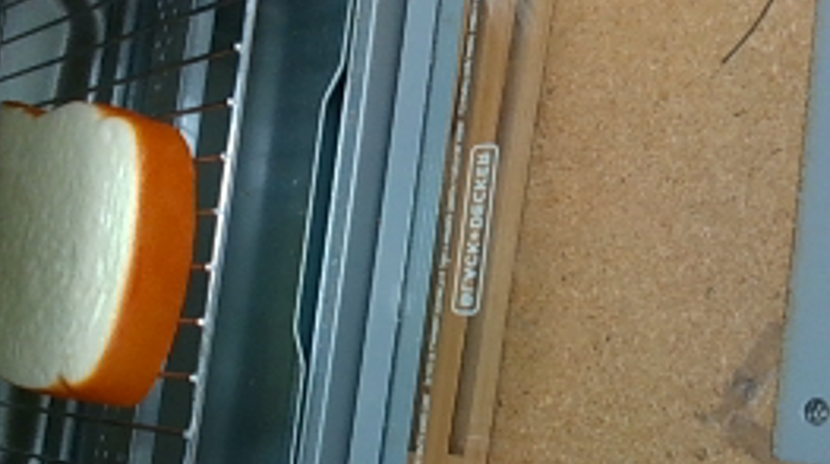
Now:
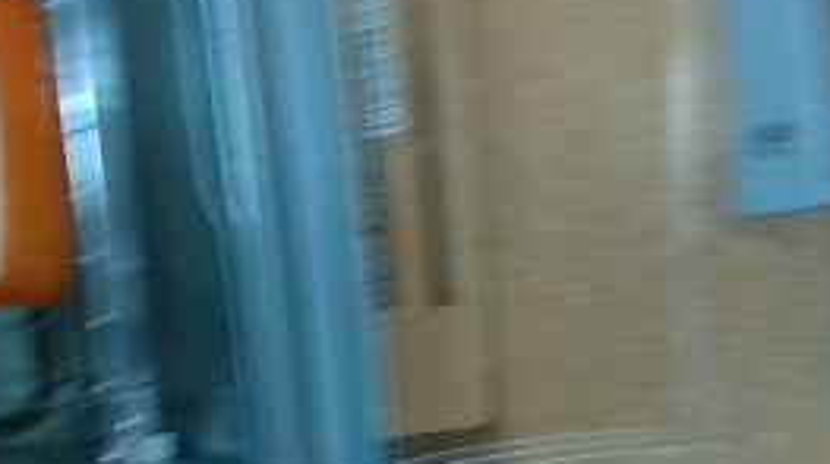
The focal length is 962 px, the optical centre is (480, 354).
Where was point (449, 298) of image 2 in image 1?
[457, 449]
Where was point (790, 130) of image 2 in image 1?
[827, 406]
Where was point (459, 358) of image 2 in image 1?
out of view
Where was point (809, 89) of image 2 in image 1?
out of view
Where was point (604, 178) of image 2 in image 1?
[614, 376]
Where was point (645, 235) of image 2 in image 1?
[644, 430]
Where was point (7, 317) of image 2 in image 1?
out of view
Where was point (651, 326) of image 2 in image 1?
out of view
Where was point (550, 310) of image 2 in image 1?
out of view
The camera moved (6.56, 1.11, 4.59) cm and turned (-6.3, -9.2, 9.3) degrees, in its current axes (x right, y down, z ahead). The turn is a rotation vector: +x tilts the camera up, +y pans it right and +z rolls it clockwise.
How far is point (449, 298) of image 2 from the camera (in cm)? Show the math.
In image 1: (457, 449)
Lens distortion: small
Without the rotation = (457, 449) rotated by (6.3, 9.2, -9.3) degrees = (619, 333)
Parallax in x = 619 - 449 = 170 px
Pixels from centre = 619 - 480 = 139 px
Depth = (focal length · move right - pixels from centre · move ahead) / parallax = (962 · 6.56 - 139 · 4.59) / 170 = (6310.72 - 638.01) / 170 = 5672.71 / 170 = 33.4 cm
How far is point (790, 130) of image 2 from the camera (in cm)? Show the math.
In image 1: (827, 406)
Lens distortion: small
Without the rotation = (827, 406) rotated by (6.3, 9.2, -9.3) degrees = (1010, 226)
Parallax in x = 1010 - 790 = 220 px
Pixels from centre = 1010 - 480 = 530 px
Depth = (focal length · move right - pixels from centre · move ahead) / parallax = (962 · 6.56 - 530 · 4.59) / 220 = (6310.72 - 2432.7) / 220 = 3878.02 / 220 = 17.6 cm
